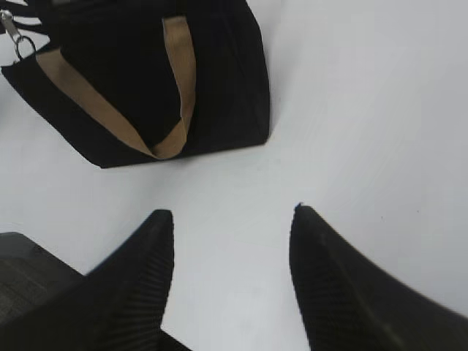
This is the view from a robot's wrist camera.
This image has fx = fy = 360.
Measured along the approach axis, the fingertips are short of the bag @ <147, 66> by 27.2 centimeters.
Aligning the claw with the bag @ <147, 66> in the end effector's frame takes 8.0 centimeters left and 1.1 centimeters up.
